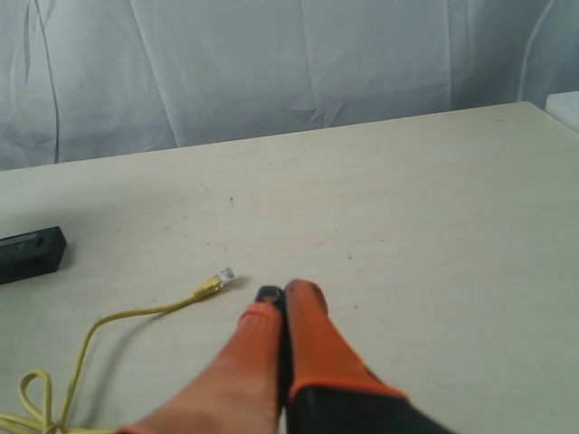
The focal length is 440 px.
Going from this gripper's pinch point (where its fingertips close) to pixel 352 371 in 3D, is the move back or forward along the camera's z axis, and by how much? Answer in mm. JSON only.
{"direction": "back", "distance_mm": 43}

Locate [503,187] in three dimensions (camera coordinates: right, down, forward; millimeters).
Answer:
(235, -12, 490)

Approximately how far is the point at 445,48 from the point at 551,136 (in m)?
0.216

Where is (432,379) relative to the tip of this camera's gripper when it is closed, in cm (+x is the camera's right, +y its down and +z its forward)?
(9.9, 9.1, 18.4)

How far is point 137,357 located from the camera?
1.154 feet

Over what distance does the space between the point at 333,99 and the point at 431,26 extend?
17.9 centimetres

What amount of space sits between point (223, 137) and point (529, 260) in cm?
51.8

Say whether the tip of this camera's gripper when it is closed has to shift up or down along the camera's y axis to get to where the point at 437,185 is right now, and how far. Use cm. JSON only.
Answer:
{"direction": "up", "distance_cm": 4.6}

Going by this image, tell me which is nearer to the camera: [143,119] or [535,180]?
[535,180]

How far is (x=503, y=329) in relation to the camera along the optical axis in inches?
13.07

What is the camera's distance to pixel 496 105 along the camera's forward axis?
748mm

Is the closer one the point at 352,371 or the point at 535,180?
the point at 352,371

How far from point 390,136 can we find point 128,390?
0.462m

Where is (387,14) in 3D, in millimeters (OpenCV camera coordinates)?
(148, -273, 667)

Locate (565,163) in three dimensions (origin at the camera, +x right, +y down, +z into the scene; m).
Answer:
(0.319, -0.041, 0.518)

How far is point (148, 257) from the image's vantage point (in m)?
0.461

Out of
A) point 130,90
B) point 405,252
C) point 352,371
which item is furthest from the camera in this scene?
point 130,90

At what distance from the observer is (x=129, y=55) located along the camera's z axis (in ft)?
2.275

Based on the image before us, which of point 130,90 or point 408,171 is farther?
point 130,90

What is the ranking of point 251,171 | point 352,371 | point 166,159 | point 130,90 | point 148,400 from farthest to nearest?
point 130,90 → point 166,159 → point 251,171 → point 148,400 → point 352,371

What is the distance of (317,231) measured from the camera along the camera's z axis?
0.464 m

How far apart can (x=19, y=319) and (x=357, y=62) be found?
56.3 cm

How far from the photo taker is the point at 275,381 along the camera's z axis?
77mm

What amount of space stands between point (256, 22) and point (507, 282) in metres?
0.502

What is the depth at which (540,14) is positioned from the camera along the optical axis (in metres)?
0.674

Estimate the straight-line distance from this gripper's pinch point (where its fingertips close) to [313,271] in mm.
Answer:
293

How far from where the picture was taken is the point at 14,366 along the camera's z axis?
359 mm
